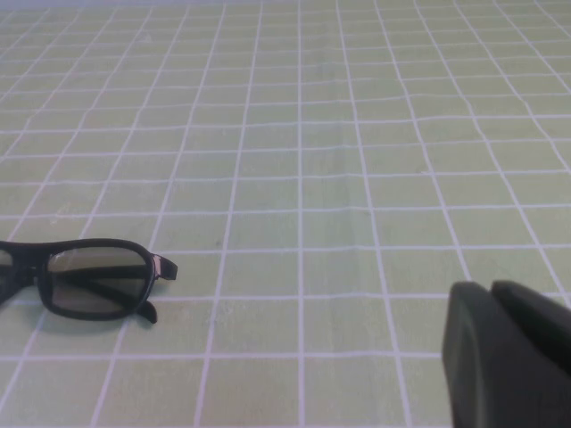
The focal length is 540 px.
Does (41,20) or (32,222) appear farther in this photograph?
(41,20)

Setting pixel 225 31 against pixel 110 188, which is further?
pixel 225 31

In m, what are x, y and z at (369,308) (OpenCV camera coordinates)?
(0.050, 0.048, 0.318)

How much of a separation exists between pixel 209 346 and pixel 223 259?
2.85 inches

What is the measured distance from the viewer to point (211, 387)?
0.920ft

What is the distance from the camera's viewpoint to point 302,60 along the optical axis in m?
0.618

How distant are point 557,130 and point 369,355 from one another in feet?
0.969

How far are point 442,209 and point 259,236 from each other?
132mm

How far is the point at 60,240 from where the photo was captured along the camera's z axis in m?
0.384

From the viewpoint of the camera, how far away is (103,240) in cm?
33.8

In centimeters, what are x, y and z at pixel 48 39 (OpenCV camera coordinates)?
(-31.0, -24.5, 71.9)

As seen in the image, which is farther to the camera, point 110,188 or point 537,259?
point 110,188

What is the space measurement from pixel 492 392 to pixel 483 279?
27.7 centimetres

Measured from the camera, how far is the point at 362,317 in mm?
312

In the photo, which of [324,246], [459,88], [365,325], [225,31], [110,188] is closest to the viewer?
[365,325]

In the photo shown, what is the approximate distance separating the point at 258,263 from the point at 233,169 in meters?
0.119

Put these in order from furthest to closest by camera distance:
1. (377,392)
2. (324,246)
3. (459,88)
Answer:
(459,88) > (324,246) > (377,392)

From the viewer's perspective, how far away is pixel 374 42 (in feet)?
2.124

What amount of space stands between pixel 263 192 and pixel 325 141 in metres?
0.090

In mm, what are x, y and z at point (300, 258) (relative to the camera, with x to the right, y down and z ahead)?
(11, 21, 355)

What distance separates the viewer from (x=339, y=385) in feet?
0.910

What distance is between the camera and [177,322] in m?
0.317

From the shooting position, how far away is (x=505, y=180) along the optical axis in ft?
1.351
